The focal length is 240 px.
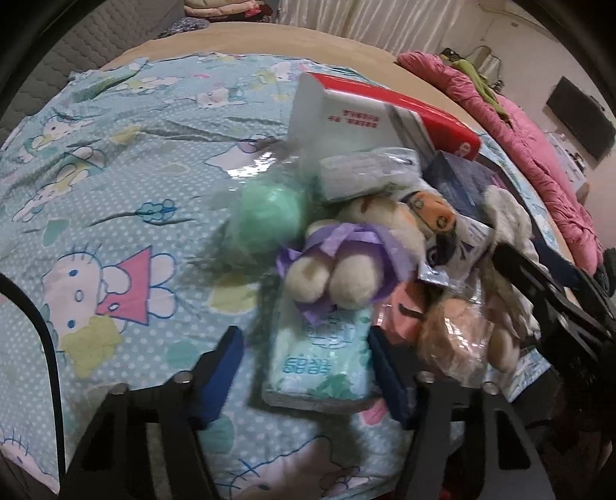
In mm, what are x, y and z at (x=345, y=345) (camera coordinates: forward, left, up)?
(95, -17, -32)

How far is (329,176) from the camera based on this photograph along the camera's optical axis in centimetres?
11.2

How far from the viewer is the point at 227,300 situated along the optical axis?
0.401ft

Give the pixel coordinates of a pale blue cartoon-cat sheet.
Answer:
(115, 173)

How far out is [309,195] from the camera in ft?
0.41

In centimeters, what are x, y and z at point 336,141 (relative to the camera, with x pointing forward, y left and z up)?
(15.1, -2.2, 9.1)

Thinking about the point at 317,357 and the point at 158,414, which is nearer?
the point at 158,414

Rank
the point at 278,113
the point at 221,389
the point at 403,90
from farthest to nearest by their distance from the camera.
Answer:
1. the point at 403,90
2. the point at 278,113
3. the point at 221,389

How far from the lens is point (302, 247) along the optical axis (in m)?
0.13

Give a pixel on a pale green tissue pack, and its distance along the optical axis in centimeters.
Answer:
(319, 362), 8.9 centimeters

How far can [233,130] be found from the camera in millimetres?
196

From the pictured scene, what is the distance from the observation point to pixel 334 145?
0.15 meters

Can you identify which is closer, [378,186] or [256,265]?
[378,186]

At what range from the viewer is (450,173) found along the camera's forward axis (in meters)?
0.15

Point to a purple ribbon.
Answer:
[341,238]

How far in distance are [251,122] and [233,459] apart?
27.7cm

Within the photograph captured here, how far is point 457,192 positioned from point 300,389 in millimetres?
169

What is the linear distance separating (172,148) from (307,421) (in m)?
0.23

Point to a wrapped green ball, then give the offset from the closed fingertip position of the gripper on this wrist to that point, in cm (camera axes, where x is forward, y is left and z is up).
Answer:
[266, 219], offset (-2.0, 1.9, 5.8)

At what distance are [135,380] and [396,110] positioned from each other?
0.23m

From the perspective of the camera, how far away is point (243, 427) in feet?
0.30
